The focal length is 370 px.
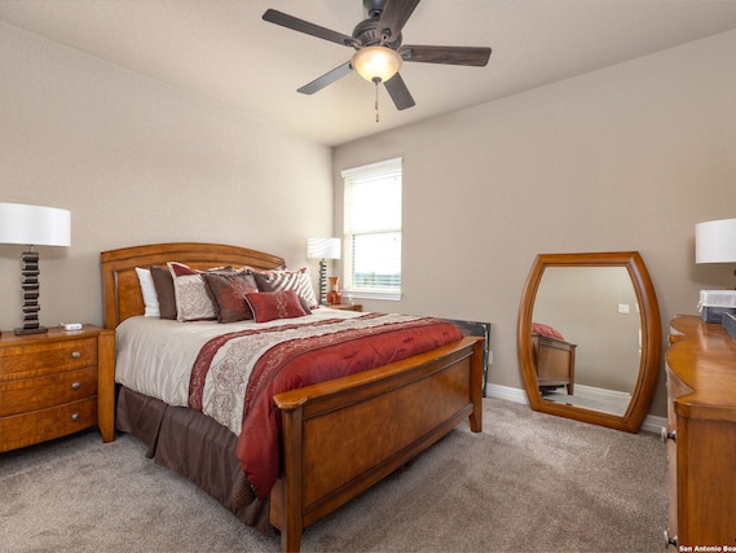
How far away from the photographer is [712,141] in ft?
8.22

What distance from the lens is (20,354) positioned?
2.20 metres

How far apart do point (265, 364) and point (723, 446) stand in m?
1.50

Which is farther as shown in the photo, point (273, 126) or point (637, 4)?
point (273, 126)

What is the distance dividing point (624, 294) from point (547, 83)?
6.19 ft

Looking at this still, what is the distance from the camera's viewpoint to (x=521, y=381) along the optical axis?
131 inches

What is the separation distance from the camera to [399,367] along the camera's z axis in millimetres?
1940

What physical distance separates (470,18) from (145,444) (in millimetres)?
3481

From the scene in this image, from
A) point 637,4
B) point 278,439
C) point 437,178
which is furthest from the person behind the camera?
point 437,178

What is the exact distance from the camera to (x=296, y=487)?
1.46 metres

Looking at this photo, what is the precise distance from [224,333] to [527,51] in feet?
9.43

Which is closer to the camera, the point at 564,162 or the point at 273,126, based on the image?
the point at 564,162

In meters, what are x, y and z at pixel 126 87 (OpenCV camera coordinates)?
(-1.98, -1.55, 3.09)

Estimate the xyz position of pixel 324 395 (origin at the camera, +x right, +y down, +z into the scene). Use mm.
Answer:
(-180, 494, 1541)

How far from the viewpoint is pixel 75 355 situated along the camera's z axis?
95.5 inches

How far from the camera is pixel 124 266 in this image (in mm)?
3048

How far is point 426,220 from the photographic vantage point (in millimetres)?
3938

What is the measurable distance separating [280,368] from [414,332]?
99cm

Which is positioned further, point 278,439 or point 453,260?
point 453,260

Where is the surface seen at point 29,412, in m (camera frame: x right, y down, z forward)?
(-2.01, 0.81, 2.25)

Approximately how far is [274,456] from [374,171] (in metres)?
3.59

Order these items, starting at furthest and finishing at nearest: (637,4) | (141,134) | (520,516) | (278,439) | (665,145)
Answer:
(141,134), (665,145), (637,4), (520,516), (278,439)

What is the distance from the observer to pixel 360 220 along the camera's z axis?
464 cm
